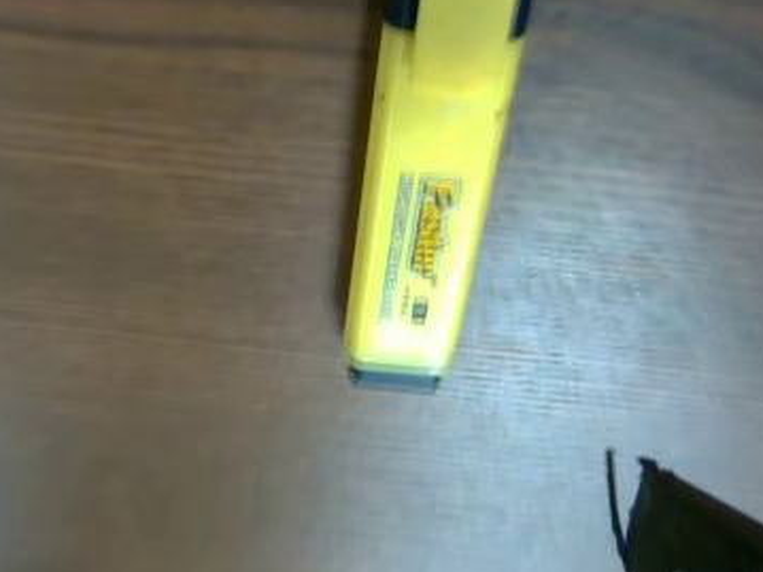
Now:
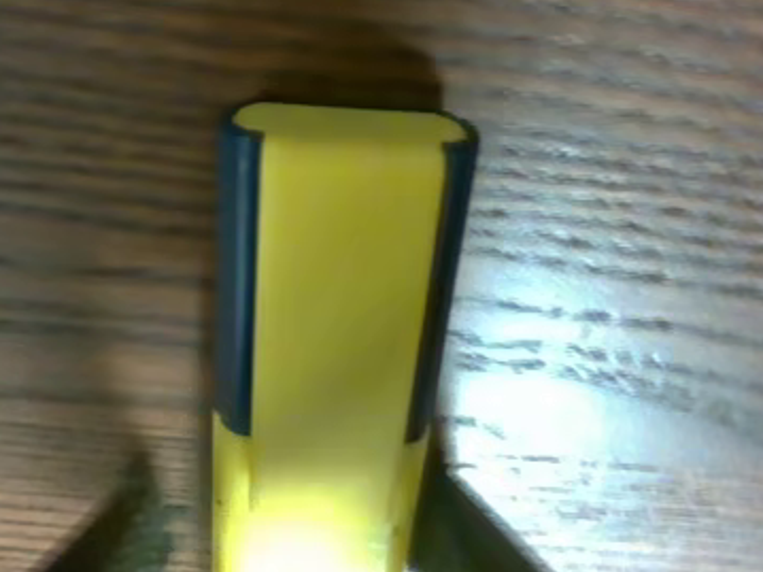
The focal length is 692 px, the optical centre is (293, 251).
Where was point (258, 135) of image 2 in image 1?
out of view
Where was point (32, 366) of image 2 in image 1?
[223, 22]
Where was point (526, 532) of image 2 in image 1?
[554, 160]
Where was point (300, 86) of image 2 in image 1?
out of view
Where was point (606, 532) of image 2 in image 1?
[612, 160]
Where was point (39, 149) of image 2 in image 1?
out of view
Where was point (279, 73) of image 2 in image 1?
out of view
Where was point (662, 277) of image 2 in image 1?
out of view
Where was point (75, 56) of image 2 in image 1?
out of view
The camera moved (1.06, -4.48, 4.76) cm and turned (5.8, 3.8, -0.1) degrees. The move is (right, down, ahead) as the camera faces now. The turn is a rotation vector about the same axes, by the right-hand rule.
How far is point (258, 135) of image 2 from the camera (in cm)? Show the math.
Match in image 1: out of view, so can't triangulate
Estimated depth ≈ 6.0 cm
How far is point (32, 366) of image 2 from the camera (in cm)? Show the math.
Match in image 1: (223, 22)
Lens distortion: small
Without the rotation = (223, 22) rotated by (-5.8, -3.8, 0.1) degrees = (179, 96)
Shift in y = 96 - 366 = -270 px
Pixels from centre = 96 - 251 = -155 px
Depth = (focal length × move down - pixels from centre × move ahead) / shift = (692 × (-4.48) - (-155) × 4.76) / (-270) = (-3100.16 - (-737.8)) / (-270) = -2362.36 / (-270) = 8.7 cm
